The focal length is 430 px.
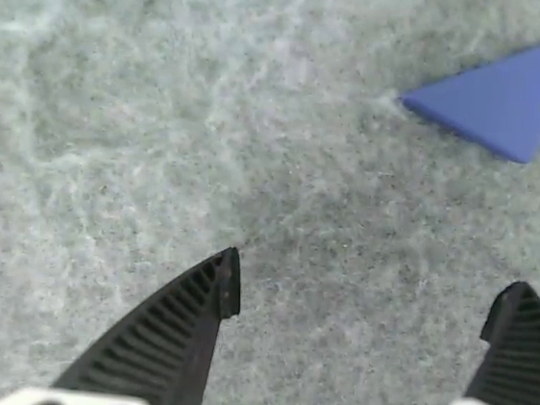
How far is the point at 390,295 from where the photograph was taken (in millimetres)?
151

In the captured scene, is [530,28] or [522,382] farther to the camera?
[530,28]

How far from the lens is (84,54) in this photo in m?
0.135

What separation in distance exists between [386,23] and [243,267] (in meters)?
0.093

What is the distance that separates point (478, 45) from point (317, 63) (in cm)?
5.5

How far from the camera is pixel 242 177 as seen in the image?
0.142m

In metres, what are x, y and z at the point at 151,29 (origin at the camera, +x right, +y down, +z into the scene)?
(-0.037, -0.055, 0.136)

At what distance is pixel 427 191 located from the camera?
0.149m

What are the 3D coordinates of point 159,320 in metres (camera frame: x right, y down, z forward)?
(-0.024, 0.026, 0.096)

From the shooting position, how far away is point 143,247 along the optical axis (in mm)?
142

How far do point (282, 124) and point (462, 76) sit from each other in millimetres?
59

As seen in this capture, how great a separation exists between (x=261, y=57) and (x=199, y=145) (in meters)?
0.035

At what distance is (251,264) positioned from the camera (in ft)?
0.477

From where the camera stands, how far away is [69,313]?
143 millimetres

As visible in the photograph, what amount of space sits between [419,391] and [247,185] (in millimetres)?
95

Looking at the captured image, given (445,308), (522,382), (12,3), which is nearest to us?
(522,382)

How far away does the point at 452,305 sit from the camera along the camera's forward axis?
15.3 cm

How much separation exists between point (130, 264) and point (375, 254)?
8.2cm

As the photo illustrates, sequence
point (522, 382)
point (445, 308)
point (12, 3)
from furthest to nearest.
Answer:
point (445, 308), point (12, 3), point (522, 382)

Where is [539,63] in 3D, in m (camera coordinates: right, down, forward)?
(0.087, -0.045, 0.139)

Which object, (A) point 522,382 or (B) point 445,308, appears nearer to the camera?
(A) point 522,382

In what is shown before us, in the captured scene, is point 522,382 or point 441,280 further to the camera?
point 441,280

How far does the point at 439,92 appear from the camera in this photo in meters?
0.138
